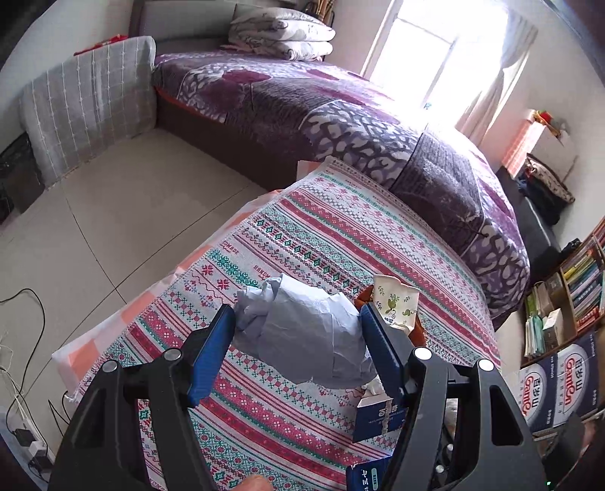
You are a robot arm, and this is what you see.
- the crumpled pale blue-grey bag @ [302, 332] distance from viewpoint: 9.8 centimetres
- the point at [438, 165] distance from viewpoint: 54.3 centimetres
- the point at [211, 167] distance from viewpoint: 82.1 centimetres
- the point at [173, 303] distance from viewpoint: 25.3 centimetres
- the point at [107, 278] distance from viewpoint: 47.4 centimetres
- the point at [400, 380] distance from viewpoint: 6.2 centimetres
